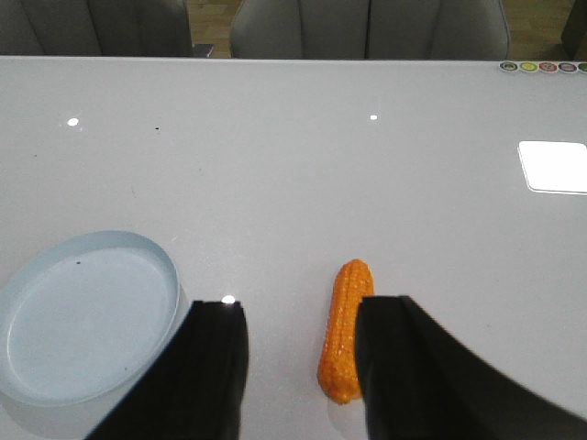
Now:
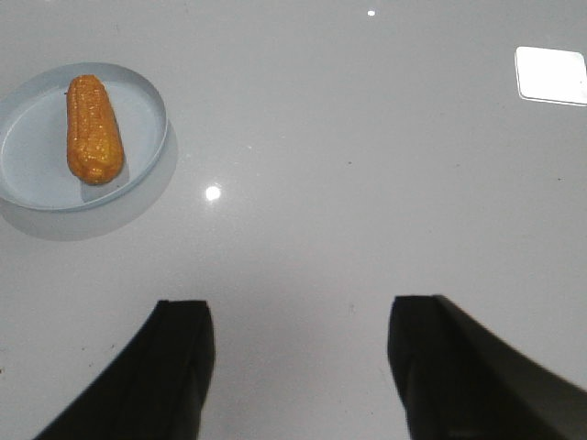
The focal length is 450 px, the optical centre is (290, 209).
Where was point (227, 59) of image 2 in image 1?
[238, 216]
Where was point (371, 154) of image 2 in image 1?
hidden
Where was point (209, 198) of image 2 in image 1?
hidden
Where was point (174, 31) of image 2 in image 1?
[186, 192]
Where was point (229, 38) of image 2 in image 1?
[239, 194]
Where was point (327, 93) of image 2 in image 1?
[339, 245]
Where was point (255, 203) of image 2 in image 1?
[271, 377]
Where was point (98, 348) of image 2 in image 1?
out of view
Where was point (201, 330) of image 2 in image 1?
on the gripper
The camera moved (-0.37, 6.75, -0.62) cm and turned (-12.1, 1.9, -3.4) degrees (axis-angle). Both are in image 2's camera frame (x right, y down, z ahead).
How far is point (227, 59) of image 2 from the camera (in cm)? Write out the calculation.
Same point in image 1: (238, 216)
Lens distortion: small
Corrected for the turn = (238, 216) rotated by (12.1, -1.9, 3.4) degrees = (224, 116)
Shift in y = 116 − 59 = 57 px
Pixels from centre = 116 − 209 = -93 px
Depth = (focal length × move down − pixels from centre × move ahead) ÷ shift = (450 × 6.75 − (-93) × (-0.62)) ÷ 57 = (3037.5 − 57.66) ÷ 57 = 2979.84 ÷ 57 = 52.3 cm
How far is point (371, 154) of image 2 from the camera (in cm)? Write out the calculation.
Same point in image 1: hidden, so can't triangulate
Estimated depth ≈ 46.6 cm
